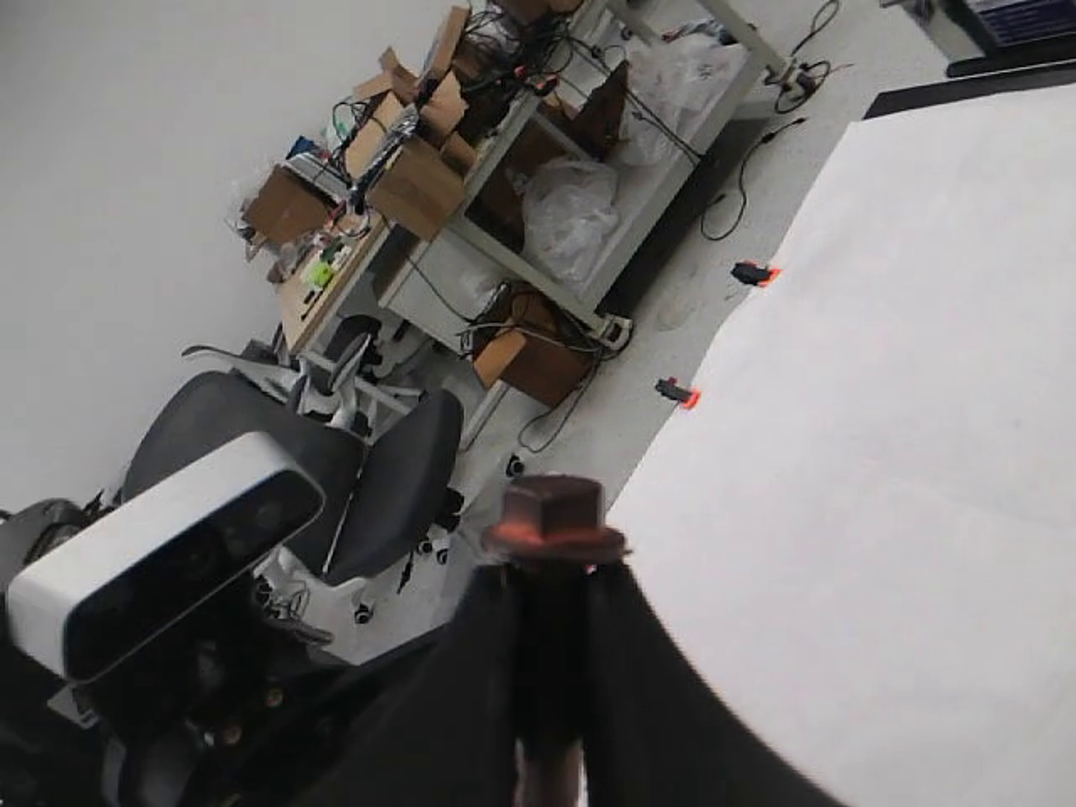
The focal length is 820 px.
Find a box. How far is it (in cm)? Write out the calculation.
Pixel: (535, 365)
Edges: (487, 313), (568, 394)
Span in the image = sqrt((568 - 487)^2 + (394 - 313)^2) = 115 px
Actual span ≈ 41.6 cm
Depth = focal length * actual span / span in the image = 820 * 41.6 / 115 = 296.6 cm
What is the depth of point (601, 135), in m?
3.218
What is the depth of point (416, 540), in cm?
221.0
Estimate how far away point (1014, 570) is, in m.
0.410
